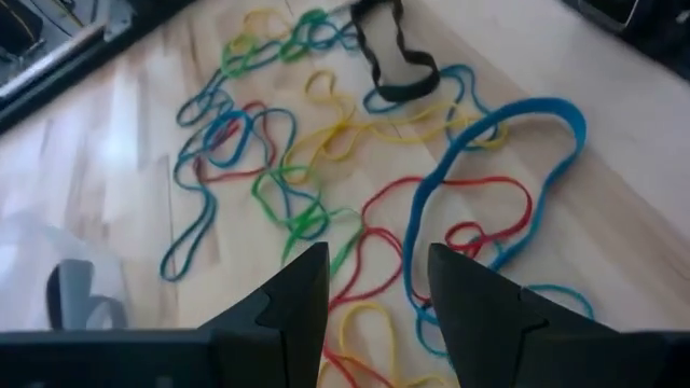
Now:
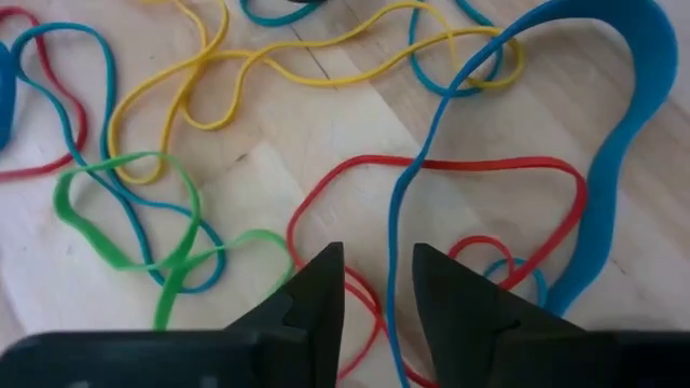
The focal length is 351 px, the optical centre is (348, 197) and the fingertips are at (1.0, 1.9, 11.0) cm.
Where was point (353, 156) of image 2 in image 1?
[405, 176]
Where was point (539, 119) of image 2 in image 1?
[514, 163]
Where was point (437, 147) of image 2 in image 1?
[452, 174]
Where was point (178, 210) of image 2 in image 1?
[308, 197]
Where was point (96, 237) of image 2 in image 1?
[265, 206]
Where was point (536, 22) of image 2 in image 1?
[514, 113]
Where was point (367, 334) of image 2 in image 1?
[393, 270]
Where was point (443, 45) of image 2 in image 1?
[463, 124]
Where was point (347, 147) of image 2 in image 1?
[403, 172]
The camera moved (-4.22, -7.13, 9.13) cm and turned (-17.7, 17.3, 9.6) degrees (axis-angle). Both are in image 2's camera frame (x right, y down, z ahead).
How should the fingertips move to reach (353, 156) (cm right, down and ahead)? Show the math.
Same point in image 1: (405, 176)
Lens distortion: small
Without the rotation = (405, 176) rotated by (17.7, -17.3, -9.6) degrees = (284, 60)
Disparity in y = 60 - 156 = -96 px
Pixels from centre = 60 - 197 = -137 px
Depth = (focal length * move down - pixels from centre * move ahead) / disparity = (351 * (-7.13) - (-137) * 9.13) / (-96) = (-2502.63 - (-1250.81)) / (-96) = -1251.82 / (-96) = 13.0 cm
Right of the camera = (x - centre x) * depth / focal length = (353 - 348) * 13.0 / 351 = 0.2 cm
Down from the camera = (y - centre y) * depth / focal length = (156 - 197) * 13.0 / 351 = -1.5 cm
From the fingertips = (right, down, depth) - fingertips = (0.2, -1.5, 13.0) - (1.0, 1.9, 11.0) = (-0.8, -3.4, 2.0) cm
Between the fingers? no
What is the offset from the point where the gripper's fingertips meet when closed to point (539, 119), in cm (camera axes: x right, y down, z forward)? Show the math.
Same point in image 1: (514, 163)
Lens distortion: small
Without the rotation = (514, 163) rotated by (17.7, -17.3, -9.6) degrees = (389, 35)
Disparity in x = 389 - 539 = -150 px
Pixels from centre = 389 - 348 = 41 px
Depth = (focal length * move right - pixels from centre * move ahead) / disparity = (351 * (-4.22) - 41 * 9.13) / (-150) = (-1481.22 - 374.33) / (-150) = -1855.55 / (-150) = 12.4 cm
Right of the camera = (x - centre x) * depth / focal length = (539 - 348) * 12.4 / 351 = 6.7 cm
Down from the camera = (y - centre y) * depth / focal length = (119 - 197) * 12.4 / 351 = -2.8 cm
From the fingertips = (right, down, depth) - fingertips = (6.7, -2.8, 12.4) - (1.0, 1.9, 11.0) = (5.7, -4.7, 1.4) cm
Between the fingers? no
